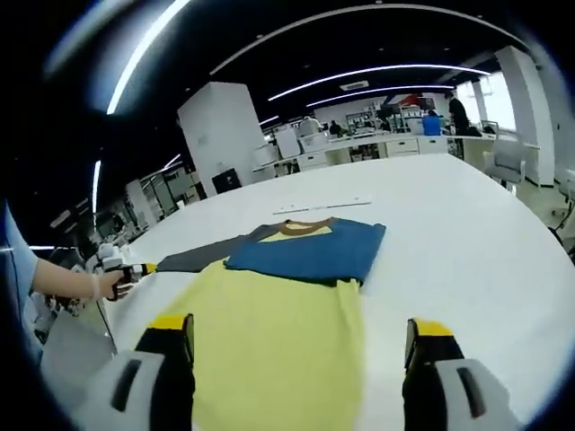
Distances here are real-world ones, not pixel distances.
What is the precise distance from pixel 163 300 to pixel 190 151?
340.1 cm

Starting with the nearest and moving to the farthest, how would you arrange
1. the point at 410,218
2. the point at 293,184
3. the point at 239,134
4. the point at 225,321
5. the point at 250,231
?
1. the point at 225,321
2. the point at 410,218
3. the point at 250,231
4. the point at 293,184
5. the point at 239,134

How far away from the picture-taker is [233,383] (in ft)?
0.471

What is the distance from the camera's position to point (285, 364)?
158 mm

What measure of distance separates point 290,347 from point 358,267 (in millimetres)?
138

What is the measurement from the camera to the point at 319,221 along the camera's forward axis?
0.428 m

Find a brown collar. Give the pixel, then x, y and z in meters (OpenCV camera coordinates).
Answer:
(304, 226), at (0.017, -0.008, 0.416)

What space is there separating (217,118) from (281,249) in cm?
298.4

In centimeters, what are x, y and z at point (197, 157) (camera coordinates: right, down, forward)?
(-175.2, -128.9, 285.1)

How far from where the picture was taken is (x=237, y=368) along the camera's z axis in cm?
16.2

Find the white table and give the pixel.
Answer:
(467,233)

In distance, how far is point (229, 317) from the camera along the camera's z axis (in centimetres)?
23.8

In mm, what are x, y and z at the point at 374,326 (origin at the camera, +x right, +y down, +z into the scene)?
(81, 100, 169)

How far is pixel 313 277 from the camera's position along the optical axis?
0.258 metres

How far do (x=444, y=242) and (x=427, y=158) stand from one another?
70.6 centimetres

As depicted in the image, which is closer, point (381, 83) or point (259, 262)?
point (259, 262)

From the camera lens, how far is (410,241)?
26.7cm

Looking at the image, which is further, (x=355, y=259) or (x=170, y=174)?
(x=170, y=174)

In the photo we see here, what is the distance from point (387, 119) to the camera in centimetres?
444.6

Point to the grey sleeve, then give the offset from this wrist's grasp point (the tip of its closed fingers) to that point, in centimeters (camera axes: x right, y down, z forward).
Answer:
(202, 258), offset (-25.4, 1.6, 31.9)

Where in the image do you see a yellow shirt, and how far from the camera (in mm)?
[279,331], 198 mm
